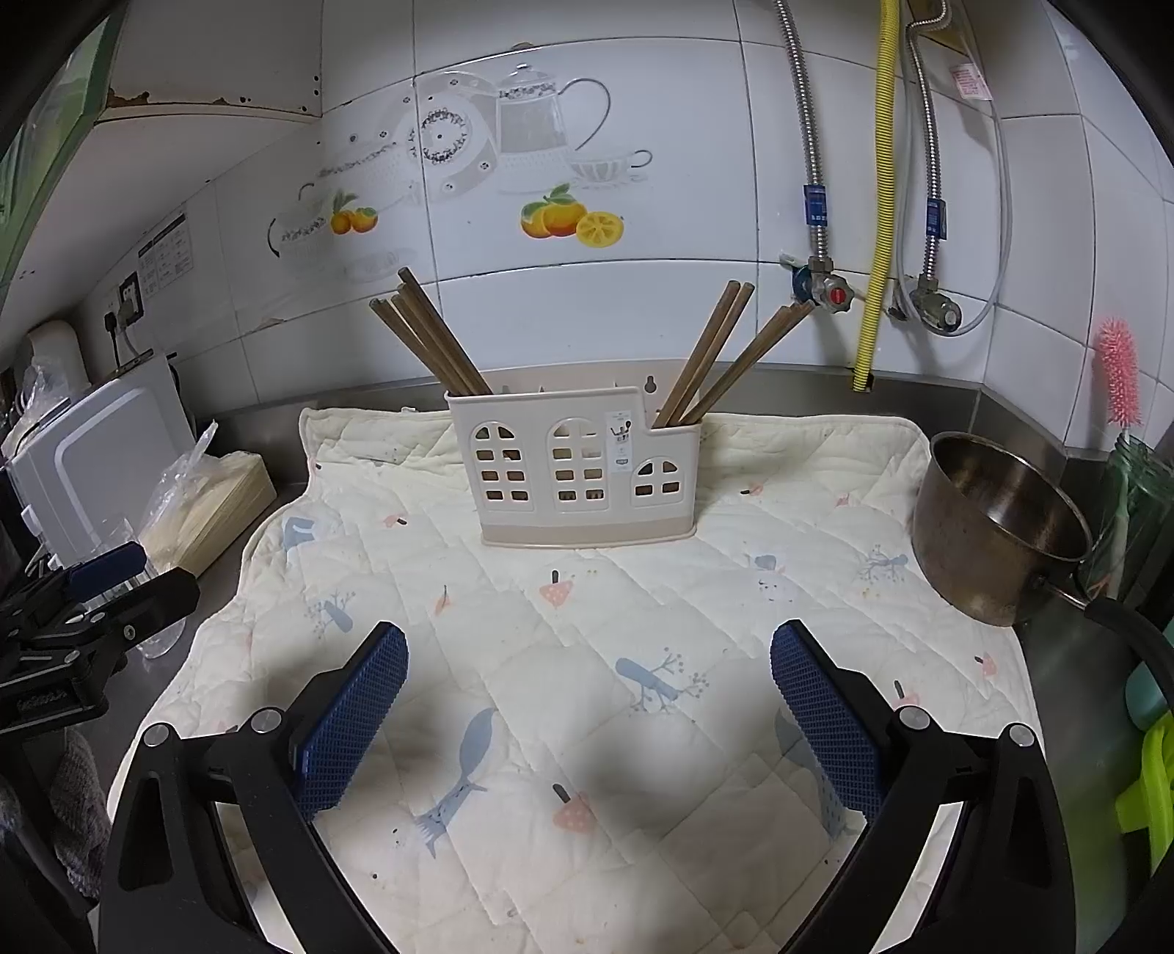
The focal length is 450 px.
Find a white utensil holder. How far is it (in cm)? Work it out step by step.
Location: (564, 455)
Endpoints: (465, 465), (699, 446)
Span in the image = √((699 − 465)² + (465 − 446)²) = 235 px
Actual span ≈ 18.7 cm
Depth = focal length × actual span ÷ span in the image = 450 × 18.7 ÷ 235 = 35.8 cm
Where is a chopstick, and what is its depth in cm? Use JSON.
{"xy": [789, 316], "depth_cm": 24.8}
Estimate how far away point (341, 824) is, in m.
0.184
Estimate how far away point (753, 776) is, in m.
0.204
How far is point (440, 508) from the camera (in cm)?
45.9
